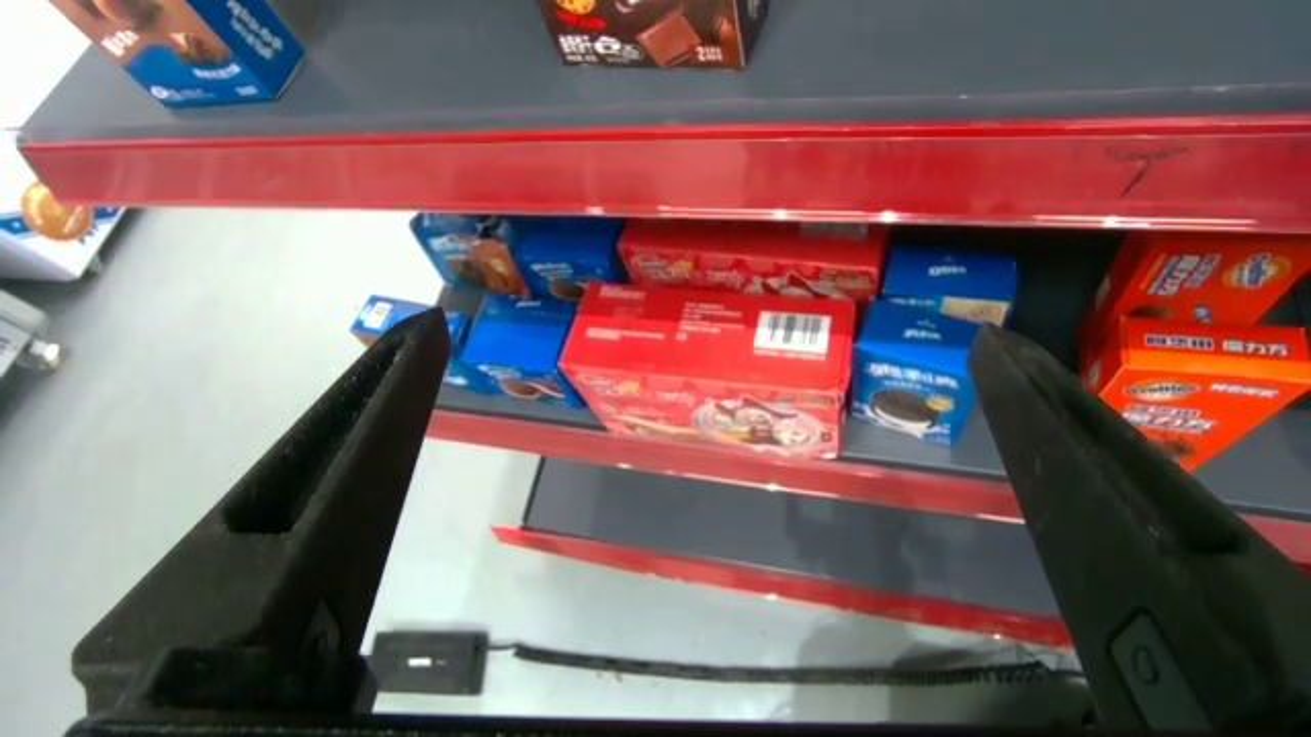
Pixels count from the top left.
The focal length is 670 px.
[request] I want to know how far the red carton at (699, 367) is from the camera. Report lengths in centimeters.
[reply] 54.5 cm
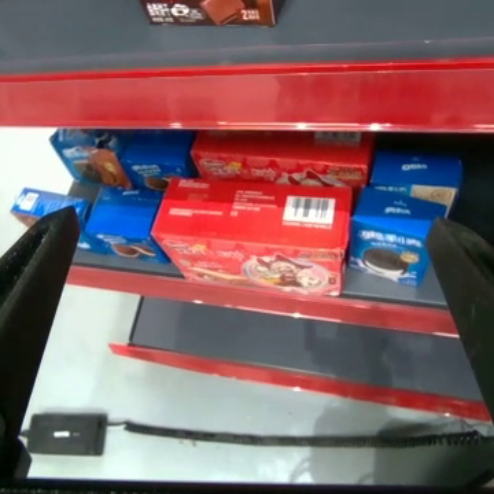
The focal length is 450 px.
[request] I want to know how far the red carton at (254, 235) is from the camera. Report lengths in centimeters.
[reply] 53.5 cm
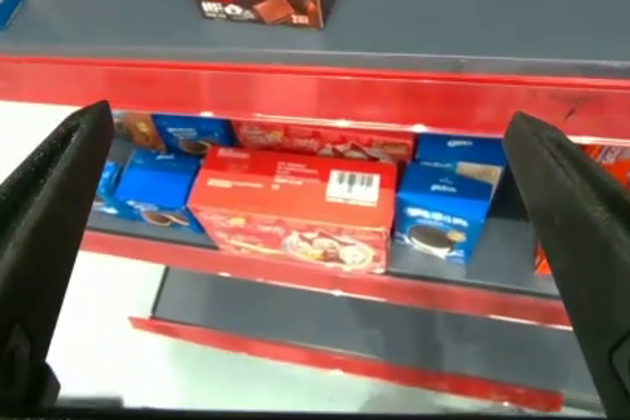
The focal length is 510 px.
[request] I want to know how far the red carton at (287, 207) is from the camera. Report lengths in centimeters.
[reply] 58.2 cm
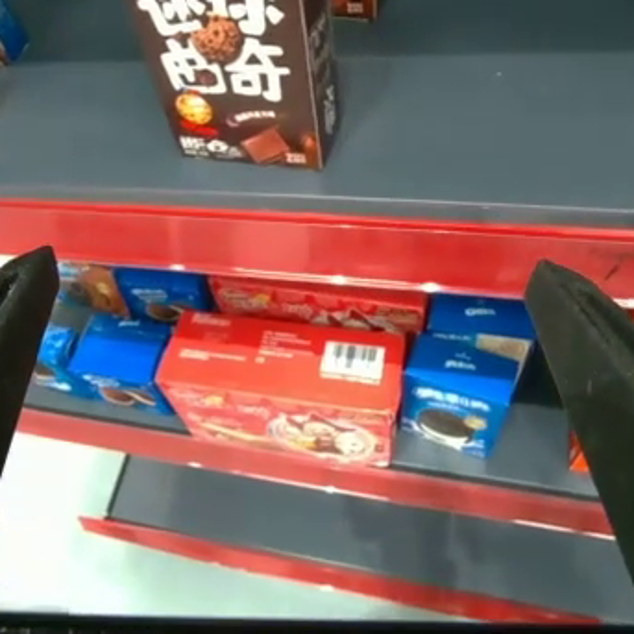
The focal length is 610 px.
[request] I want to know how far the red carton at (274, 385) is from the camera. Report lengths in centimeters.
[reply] 58.7 cm
